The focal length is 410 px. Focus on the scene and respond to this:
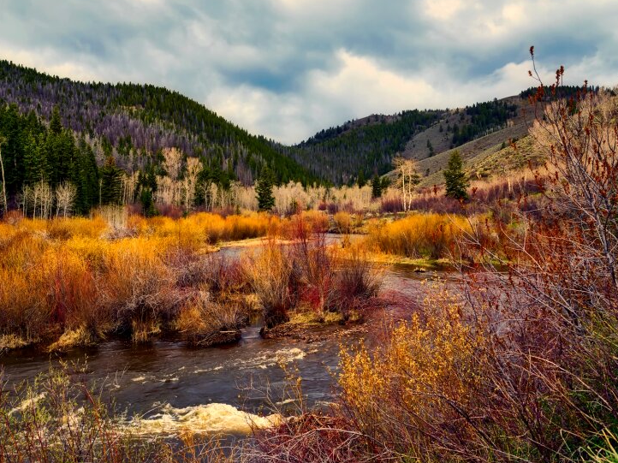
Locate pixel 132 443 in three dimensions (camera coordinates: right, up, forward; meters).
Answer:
(-2.00, -2.39, 4.68)

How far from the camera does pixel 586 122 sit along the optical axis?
149 inches

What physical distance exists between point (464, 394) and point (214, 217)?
37.8m

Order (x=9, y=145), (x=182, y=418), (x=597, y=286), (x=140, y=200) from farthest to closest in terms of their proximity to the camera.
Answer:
(x=140, y=200) → (x=9, y=145) → (x=182, y=418) → (x=597, y=286)

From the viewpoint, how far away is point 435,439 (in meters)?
3.08

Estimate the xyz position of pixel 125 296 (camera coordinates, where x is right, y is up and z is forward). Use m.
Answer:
(-5.13, -1.81, 11.42)

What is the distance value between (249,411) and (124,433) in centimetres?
216

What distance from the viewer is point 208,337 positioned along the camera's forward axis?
10.6 meters

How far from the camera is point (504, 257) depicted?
16.6ft

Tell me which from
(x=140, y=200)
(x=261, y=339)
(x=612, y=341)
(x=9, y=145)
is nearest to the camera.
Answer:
(x=612, y=341)

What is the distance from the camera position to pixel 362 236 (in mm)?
30445

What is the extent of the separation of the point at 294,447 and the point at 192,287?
33.1ft

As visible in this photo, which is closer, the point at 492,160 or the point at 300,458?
the point at 300,458

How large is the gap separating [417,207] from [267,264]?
145 ft

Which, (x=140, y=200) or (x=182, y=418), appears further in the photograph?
(x=140, y=200)

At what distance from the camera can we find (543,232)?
4.57 m

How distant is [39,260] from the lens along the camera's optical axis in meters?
12.0

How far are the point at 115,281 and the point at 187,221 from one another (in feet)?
75.1

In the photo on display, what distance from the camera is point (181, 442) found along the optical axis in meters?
5.79

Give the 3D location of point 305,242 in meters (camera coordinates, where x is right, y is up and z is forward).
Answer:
(-0.13, -0.32, 12.37)

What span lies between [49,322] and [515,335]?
36.2 ft

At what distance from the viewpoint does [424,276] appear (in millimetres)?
16831

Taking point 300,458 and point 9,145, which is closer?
point 300,458
